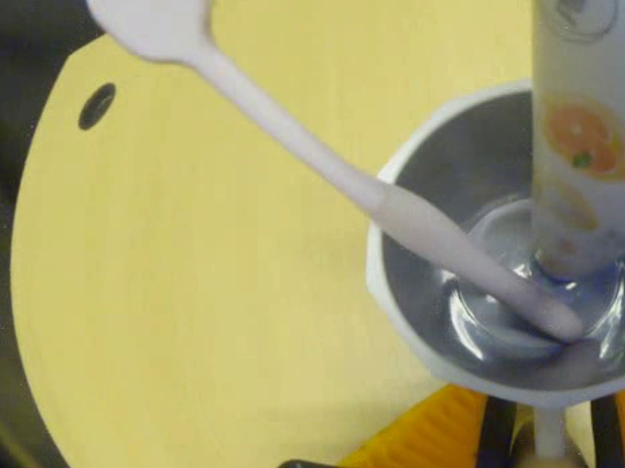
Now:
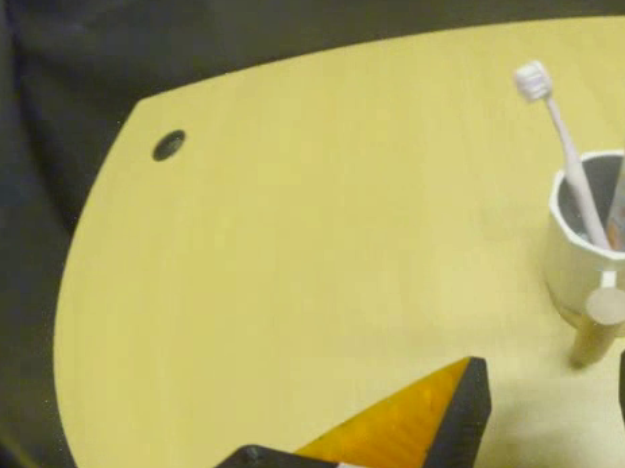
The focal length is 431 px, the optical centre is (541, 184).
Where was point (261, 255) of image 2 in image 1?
[242, 265]
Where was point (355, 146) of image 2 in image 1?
[355, 83]
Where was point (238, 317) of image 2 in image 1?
[232, 363]
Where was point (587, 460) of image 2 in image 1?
out of view
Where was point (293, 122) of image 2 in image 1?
[260, 56]
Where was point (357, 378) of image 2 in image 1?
hidden
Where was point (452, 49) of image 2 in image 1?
out of view
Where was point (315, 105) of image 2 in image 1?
[288, 30]
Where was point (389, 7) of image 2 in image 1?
out of view
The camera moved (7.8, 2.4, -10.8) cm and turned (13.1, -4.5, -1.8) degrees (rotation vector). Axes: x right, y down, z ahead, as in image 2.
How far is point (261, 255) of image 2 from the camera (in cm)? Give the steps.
Same point in image 1: (242, 265)
Lens distortion: too large to triangulate
Estimated depth ≈ 30.2 cm
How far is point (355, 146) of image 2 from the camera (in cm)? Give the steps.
Same point in image 1: (355, 83)
Lens distortion: too large to triangulate
Estimated depth ≈ 38.8 cm
